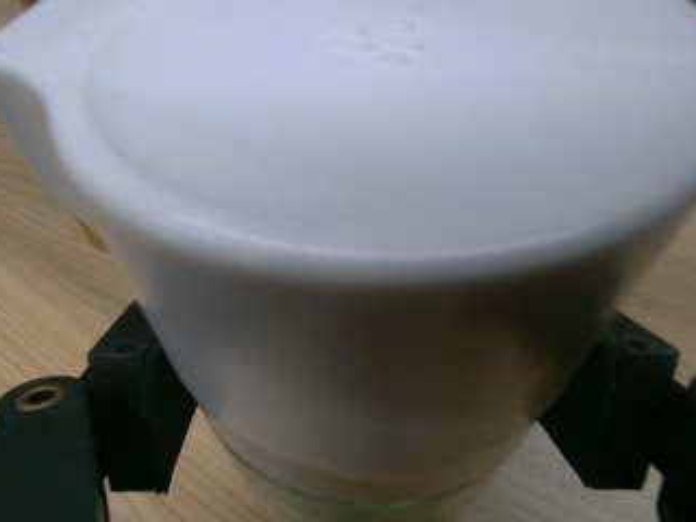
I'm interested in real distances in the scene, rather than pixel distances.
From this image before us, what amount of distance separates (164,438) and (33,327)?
0.140 metres

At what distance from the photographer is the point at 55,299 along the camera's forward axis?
0.604 ft

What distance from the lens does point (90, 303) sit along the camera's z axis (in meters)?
0.183

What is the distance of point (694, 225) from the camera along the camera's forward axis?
207 millimetres

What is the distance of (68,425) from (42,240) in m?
0.186

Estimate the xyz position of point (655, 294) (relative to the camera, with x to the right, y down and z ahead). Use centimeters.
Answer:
(11.4, 1.3, 18.4)

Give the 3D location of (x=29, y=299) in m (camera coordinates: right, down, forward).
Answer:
(-0.131, 0.016, 0.184)

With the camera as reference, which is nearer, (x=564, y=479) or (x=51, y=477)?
(x=51, y=477)

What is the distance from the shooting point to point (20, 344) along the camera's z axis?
170 mm

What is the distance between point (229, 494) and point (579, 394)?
0.343ft

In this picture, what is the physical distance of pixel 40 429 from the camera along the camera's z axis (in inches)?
2.18

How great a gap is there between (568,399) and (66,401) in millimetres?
78

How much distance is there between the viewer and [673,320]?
0.177 meters

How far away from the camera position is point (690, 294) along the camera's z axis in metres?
0.184

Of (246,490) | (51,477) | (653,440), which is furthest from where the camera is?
(246,490)

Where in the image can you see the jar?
(373, 218)

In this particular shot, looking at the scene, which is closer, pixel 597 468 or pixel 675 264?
pixel 597 468

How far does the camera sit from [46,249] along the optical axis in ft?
0.665
